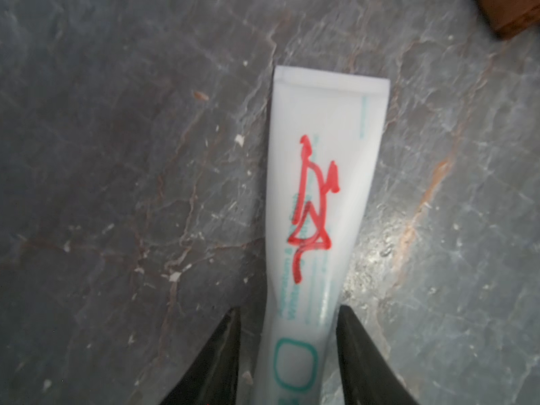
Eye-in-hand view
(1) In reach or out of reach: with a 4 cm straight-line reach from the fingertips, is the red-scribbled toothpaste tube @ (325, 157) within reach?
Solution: nope
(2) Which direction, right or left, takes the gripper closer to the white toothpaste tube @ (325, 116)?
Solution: right
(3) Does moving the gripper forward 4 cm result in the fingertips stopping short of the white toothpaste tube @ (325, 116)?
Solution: nope
